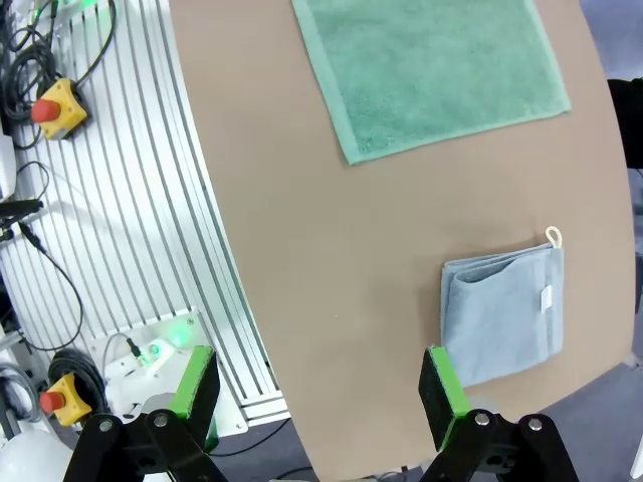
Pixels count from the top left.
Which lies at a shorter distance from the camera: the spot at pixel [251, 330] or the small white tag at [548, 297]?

the small white tag at [548, 297]

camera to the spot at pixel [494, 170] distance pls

40.8 cm

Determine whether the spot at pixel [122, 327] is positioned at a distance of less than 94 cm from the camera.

yep

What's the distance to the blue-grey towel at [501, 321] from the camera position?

41.7 cm

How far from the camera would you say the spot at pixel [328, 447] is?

46.2 cm

